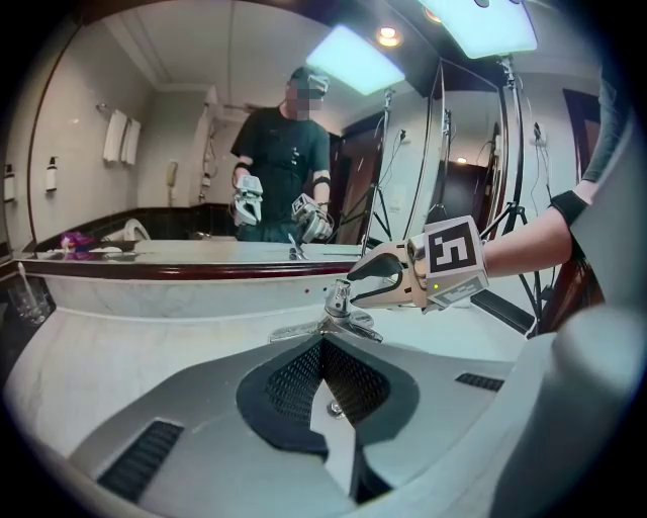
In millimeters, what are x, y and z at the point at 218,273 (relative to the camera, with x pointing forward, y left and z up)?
(261, 197, -33)

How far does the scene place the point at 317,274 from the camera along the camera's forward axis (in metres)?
0.37

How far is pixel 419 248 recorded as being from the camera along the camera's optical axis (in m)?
0.17

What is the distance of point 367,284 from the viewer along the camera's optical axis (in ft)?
1.59

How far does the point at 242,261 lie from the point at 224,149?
194.6 centimetres

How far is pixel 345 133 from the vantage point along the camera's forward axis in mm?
1483

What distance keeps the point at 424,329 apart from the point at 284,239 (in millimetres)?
812

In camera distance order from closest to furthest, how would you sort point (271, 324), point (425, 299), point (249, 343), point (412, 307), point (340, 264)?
point (425, 299) → point (249, 343) → point (271, 324) → point (340, 264) → point (412, 307)

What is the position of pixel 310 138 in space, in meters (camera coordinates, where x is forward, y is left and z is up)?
(0.735, 0.057, 0.673)

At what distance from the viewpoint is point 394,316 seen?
1.388 feet

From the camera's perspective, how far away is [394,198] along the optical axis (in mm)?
926

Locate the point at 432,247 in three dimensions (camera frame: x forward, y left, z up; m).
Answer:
(0.155, -0.130, 0.011)

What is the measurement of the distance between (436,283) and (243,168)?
0.83m

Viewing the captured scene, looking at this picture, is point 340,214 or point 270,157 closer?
point 270,157

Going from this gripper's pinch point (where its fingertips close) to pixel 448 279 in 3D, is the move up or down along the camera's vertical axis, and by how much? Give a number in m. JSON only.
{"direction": "up", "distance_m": 0.030}

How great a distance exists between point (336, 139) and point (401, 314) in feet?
6.30

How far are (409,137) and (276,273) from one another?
3.941 ft

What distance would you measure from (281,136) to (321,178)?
1.043 ft

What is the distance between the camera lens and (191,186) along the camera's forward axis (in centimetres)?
119.3

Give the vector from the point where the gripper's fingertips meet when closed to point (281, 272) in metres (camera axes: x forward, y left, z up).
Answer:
(0.213, 0.093, 0.018)

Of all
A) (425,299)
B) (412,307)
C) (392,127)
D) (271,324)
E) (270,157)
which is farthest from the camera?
(392,127)

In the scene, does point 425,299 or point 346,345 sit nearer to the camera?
point 346,345

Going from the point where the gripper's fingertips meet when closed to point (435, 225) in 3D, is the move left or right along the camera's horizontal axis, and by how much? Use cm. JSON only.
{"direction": "right", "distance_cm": 13.4}

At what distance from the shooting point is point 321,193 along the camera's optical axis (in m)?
0.73

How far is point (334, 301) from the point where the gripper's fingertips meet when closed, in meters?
0.18

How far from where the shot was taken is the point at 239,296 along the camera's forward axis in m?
0.30

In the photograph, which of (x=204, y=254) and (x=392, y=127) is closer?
(x=204, y=254)
